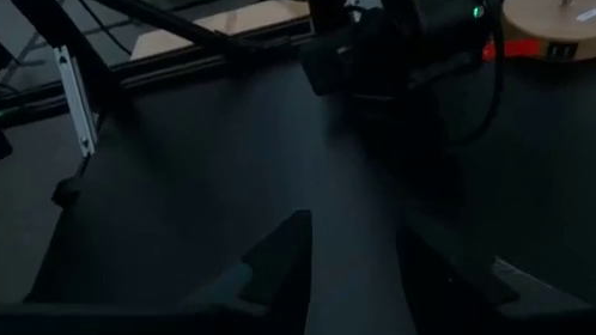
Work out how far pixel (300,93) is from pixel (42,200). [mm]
In the real scene, pixel (300,93) and pixel (42,200) are separated by 367 mm, point to point.

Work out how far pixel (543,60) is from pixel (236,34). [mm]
In the real scene, pixel (543,60) and pixel (236,34) are separated by 438 mm, point to point.

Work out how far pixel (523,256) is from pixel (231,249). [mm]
In the real scene, pixel (523,256) and pixel (231,249) are separated by 269 mm, point to point.

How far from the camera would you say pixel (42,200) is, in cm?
The estimated depth of pixel (42,200) from the camera is 52 cm.

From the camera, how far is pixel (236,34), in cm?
The depth of pixel (236,34) is 62 cm.

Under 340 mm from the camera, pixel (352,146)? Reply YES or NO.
NO

